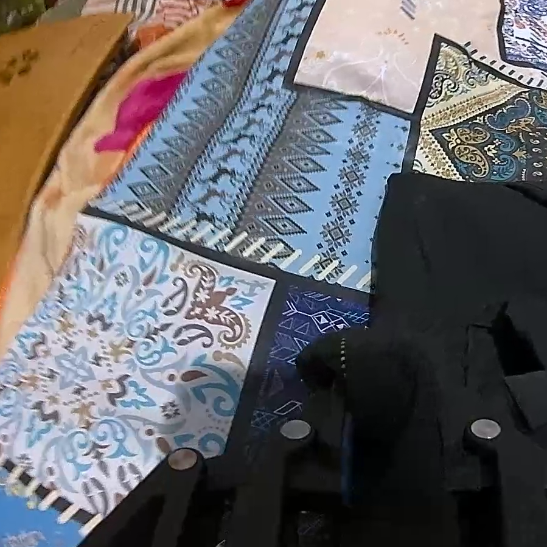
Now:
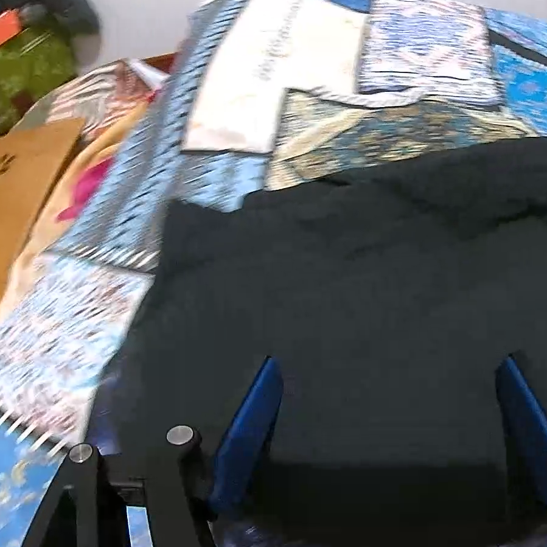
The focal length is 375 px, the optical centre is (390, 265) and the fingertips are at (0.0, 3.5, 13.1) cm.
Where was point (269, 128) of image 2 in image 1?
[416, 81]
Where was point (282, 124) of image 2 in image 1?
[432, 80]
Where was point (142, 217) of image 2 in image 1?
[238, 175]
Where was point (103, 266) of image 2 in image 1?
[188, 251]
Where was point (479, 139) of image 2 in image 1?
out of view
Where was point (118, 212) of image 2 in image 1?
[200, 158]
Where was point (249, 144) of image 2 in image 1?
[389, 96]
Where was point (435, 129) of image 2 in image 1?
out of view
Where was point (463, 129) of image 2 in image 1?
out of view
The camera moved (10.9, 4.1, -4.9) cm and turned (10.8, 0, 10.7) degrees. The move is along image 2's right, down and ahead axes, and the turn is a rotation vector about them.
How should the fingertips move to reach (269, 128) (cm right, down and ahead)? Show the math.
Match in image 1: (416, 81)
Lens distortion: too large to triangulate
Depth ~ 31.5 cm
Right of the camera ~ -11.1 cm
Down from the camera ~ -12.6 cm
Offset = (right, down, depth) - fingertips = (-11.1, -12.6, 31.5) - (0.0, 3.5, 13.1) = (-11.1, -16.1, 18.4) cm
Between the fingers? no
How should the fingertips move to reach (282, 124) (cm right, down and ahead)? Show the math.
Match in image 1: (432, 80)
Lens distortion: too large to triangulate
Depth ~ 31.9 cm
Right of the camera ~ -10.1 cm
Down from the camera ~ -13.0 cm
Offset = (right, down, depth) - fingertips = (-10.1, -13.0, 31.9) - (0.0, 3.5, 13.1) = (-10.1, -16.5, 18.8) cm
Between the fingers? no
